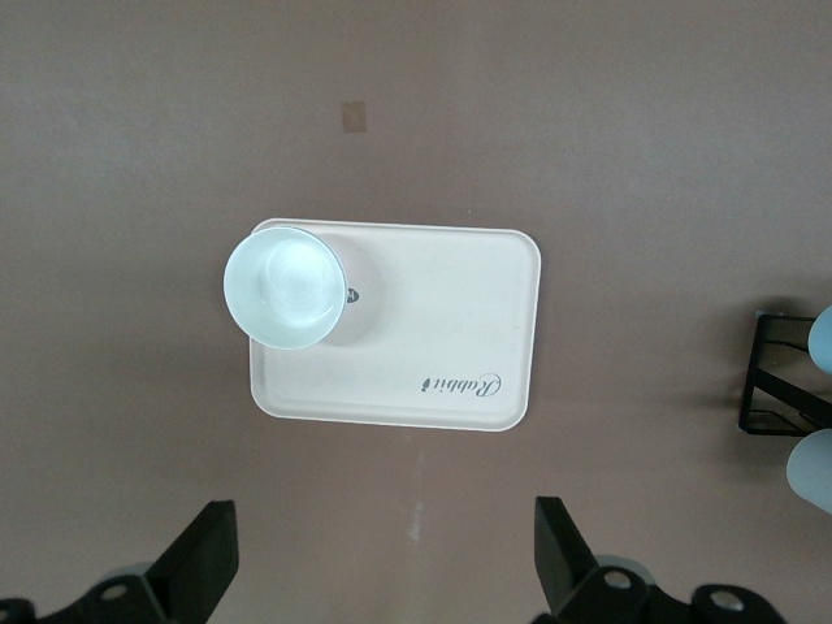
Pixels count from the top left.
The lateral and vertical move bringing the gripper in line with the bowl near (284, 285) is 133 mm left and 64 mm up.
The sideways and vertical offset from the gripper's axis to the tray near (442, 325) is 34 mm right and 20 mm up.
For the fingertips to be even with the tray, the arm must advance 384 mm.
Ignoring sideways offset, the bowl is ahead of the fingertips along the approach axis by 371 mm.
